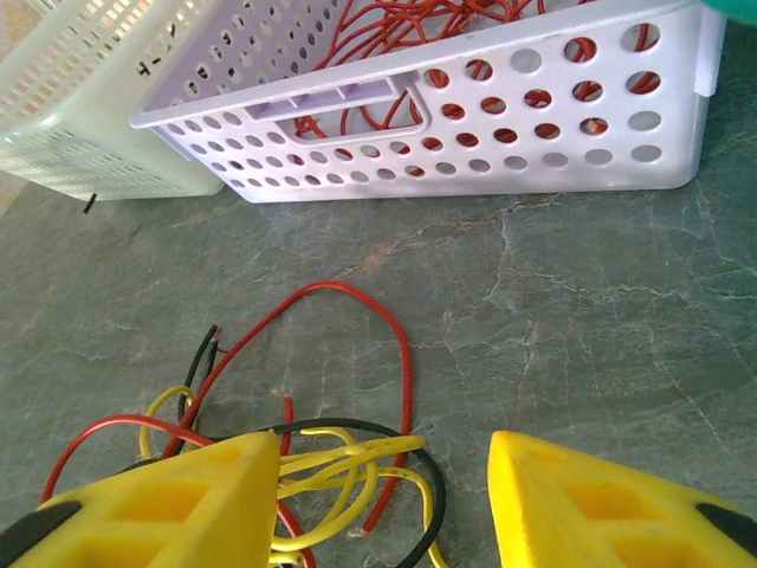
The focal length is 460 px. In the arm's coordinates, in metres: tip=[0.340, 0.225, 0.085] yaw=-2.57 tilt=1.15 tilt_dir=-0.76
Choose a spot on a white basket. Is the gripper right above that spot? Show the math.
White basket: pixel (238, 130)
Where the gripper would land: (488, 510)
Gap right in the image: about -0.077 m
Gap up in the image: about 0.156 m
Image right, in the arm's axes = (cos(yaw), sin(yaw)) = (cos(-2.57), sin(-2.57)) = (-0.841, -0.541)
Image up, in the arm's axes = (-sin(yaw), cos(yaw)) = (0.541, -0.841)
Move = gap right * image right + gap up * image up = -0.077 * (-0.841, -0.541) + 0.156 * (0.541, -0.841) = (0.149, -0.090) m
Goal = tip + move = (0.340, 0.225) + (0.149, -0.090) = (0.489, 0.135) m
Length of the move = sqrt(0.149^2 + (-0.090)^2) = 0.174 m
Lined up (within 0.02 m)? 0.174 >= 0.02, so no
